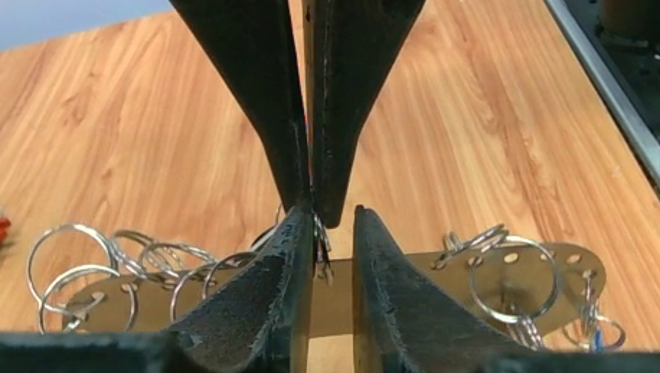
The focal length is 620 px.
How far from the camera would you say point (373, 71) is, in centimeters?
11.7
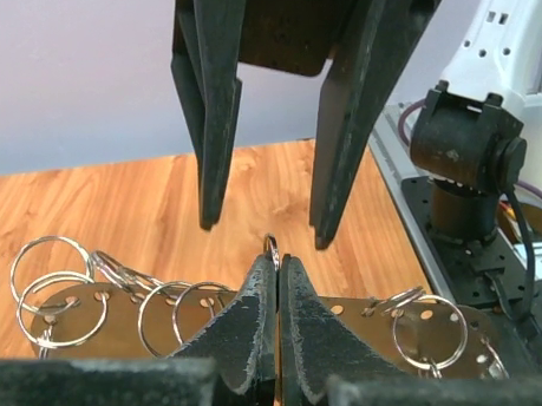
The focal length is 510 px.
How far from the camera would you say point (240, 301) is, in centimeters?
10.5
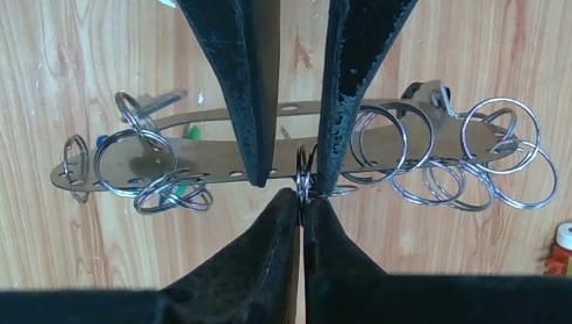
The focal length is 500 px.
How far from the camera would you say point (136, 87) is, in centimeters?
31.2
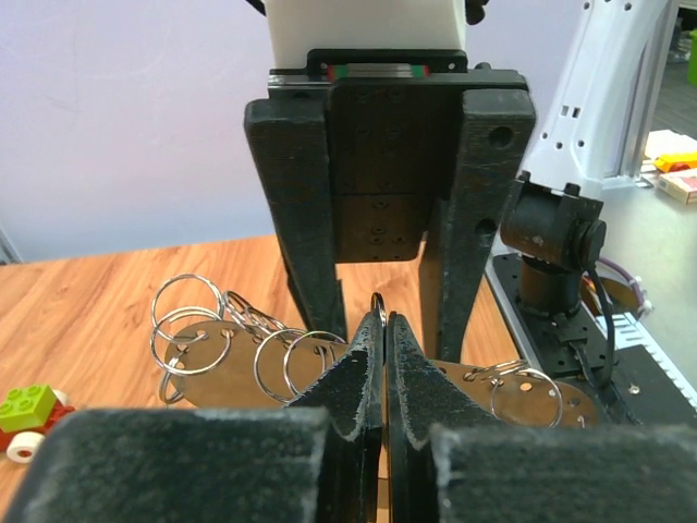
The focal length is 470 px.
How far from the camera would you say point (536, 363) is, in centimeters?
44.0
